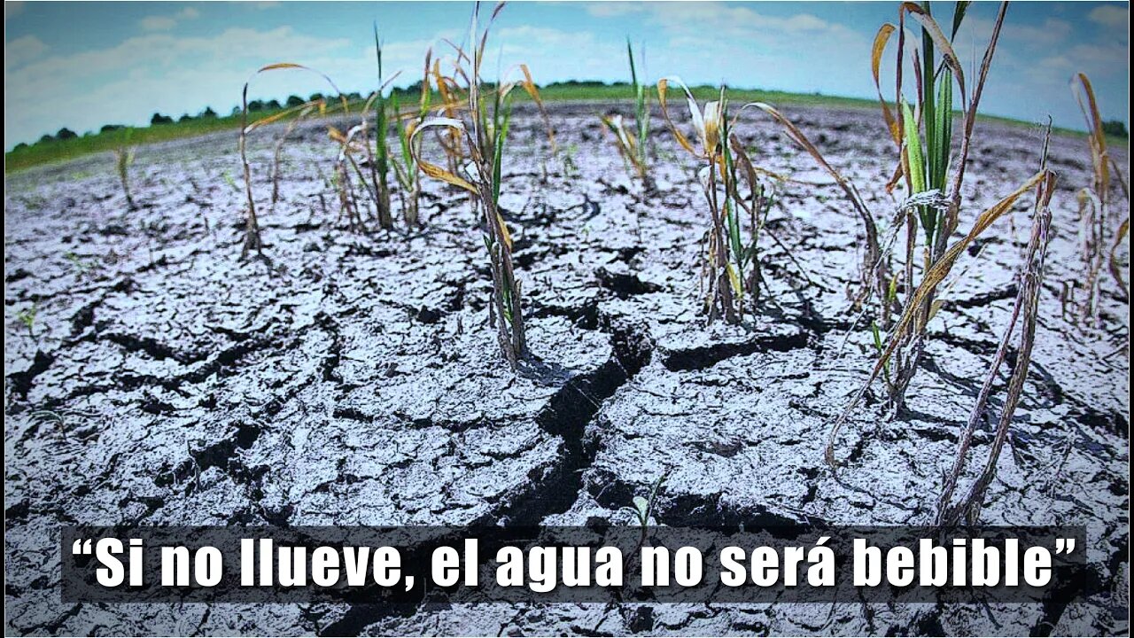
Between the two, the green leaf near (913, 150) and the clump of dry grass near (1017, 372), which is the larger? clump of dry grass
